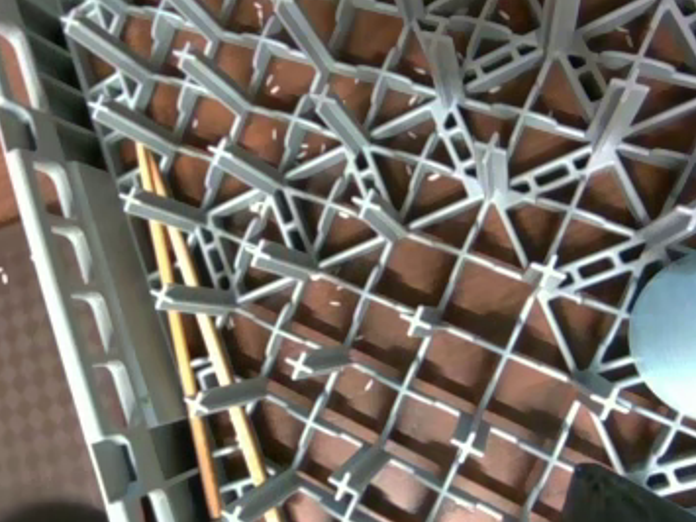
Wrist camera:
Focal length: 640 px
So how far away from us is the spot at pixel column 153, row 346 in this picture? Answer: About 355 millimetres
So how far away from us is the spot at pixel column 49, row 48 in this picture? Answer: About 389 millimetres
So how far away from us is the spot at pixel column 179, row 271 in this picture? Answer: About 372 millimetres
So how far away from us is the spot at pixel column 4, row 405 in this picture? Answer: About 411 millimetres
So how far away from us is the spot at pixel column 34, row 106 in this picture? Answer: About 351 millimetres
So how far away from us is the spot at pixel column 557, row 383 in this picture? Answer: About 328 millimetres
